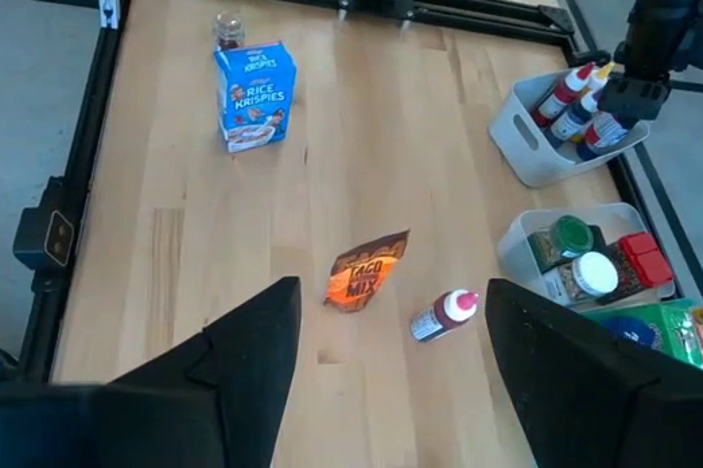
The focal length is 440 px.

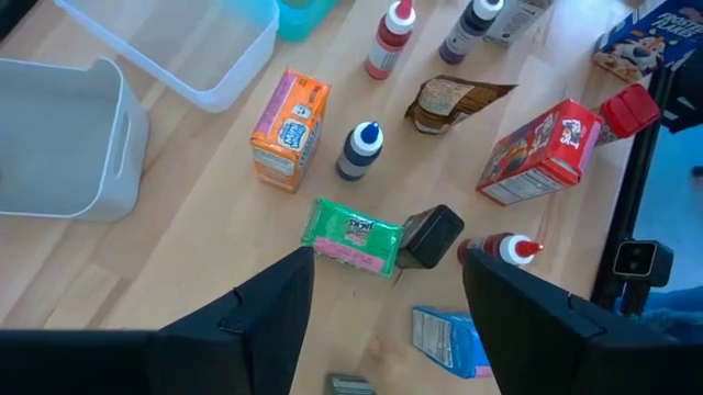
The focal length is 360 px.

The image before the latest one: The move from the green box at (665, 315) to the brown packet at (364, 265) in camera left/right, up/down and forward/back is 29.5 centimeters to the left, 5.0 centimeters up and 0.9 centimeters back.
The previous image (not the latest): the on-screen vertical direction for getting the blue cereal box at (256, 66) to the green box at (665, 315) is down
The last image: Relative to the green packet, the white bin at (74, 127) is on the left in the image.
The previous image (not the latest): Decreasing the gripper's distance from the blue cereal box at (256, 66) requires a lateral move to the left.
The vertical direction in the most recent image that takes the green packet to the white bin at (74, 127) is up.
